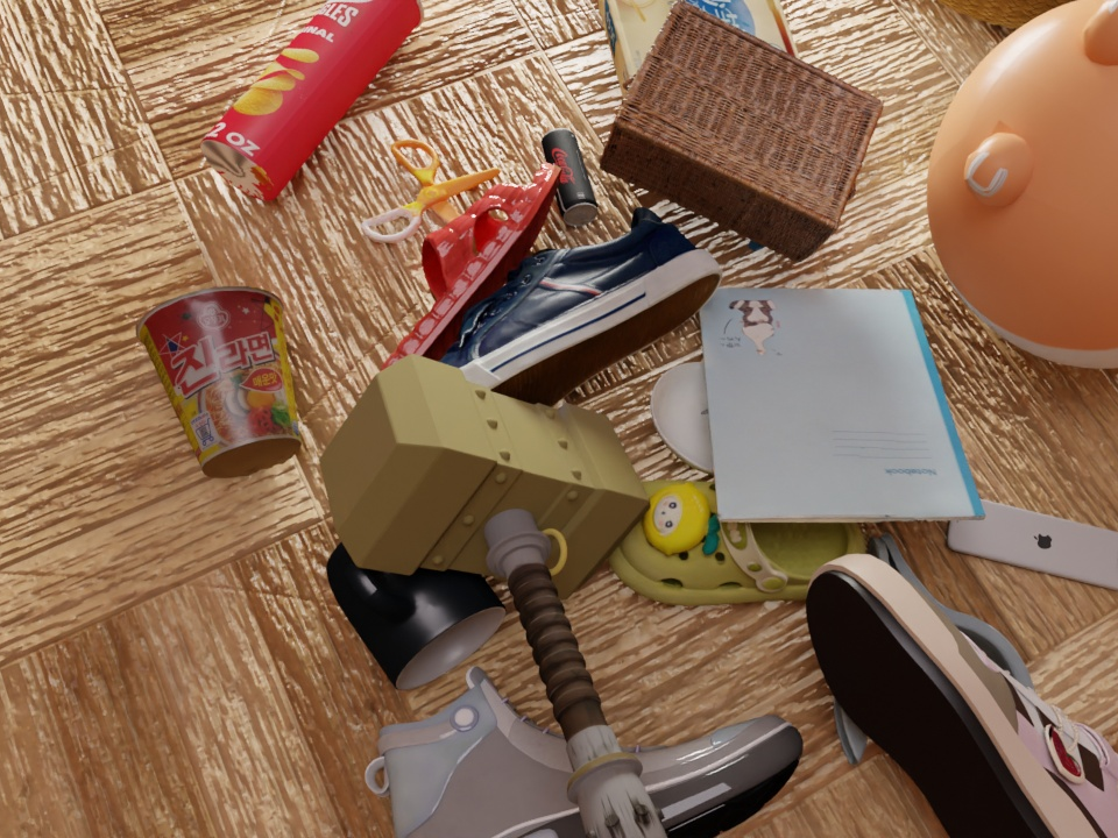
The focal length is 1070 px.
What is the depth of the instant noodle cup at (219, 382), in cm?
76.0
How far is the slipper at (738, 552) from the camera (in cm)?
74.9
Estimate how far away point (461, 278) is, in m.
0.78
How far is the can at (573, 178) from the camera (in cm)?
89.4
